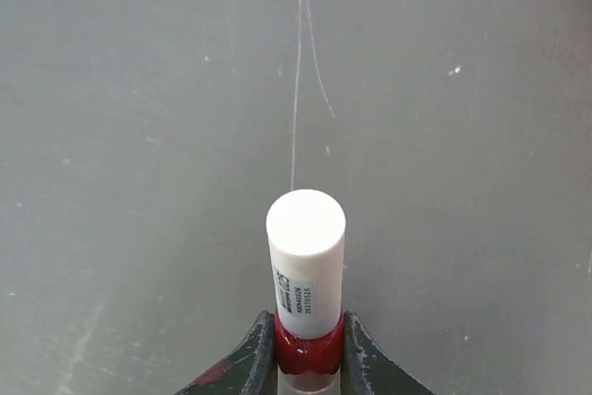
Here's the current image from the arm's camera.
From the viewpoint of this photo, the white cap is eight centimetres away.
